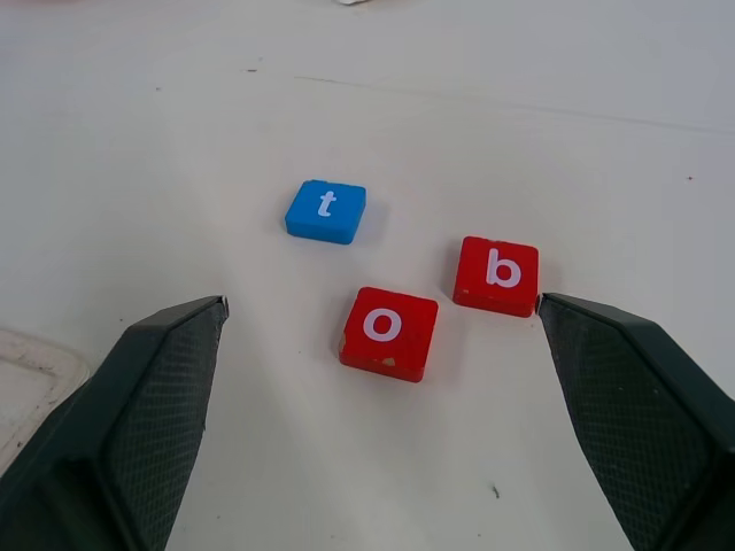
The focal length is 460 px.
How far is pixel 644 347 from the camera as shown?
0.070m

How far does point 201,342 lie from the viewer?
3.48 inches

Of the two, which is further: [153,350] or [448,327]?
[448,327]

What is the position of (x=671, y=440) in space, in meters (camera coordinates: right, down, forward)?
(0.043, 0.023, 0.062)

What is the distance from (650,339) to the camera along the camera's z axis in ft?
0.236

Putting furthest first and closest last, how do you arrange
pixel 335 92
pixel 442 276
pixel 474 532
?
pixel 335 92, pixel 442 276, pixel 474 532

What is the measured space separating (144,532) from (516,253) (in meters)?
0.157

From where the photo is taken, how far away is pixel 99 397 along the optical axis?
6.2 centimetres

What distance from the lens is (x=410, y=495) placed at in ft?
0.460

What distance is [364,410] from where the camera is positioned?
157mm

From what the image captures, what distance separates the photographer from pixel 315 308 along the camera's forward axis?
0.184 meters

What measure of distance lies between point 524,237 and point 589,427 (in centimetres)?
13.5

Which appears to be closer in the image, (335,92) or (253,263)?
(253,263)

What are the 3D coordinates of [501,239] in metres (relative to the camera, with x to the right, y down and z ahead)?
(0.064, -0.016, 0.206)

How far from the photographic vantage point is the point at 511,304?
171mm

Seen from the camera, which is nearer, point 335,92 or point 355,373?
point 355,373

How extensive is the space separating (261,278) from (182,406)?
12.0cm

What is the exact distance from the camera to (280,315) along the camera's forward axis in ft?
0.600

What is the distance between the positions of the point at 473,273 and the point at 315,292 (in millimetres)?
65

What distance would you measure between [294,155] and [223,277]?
0.284 ft

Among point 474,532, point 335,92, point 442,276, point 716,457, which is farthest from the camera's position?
point 335,92

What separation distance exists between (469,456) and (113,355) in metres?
0.116

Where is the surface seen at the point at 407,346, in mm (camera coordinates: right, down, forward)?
(16, 25, 158)
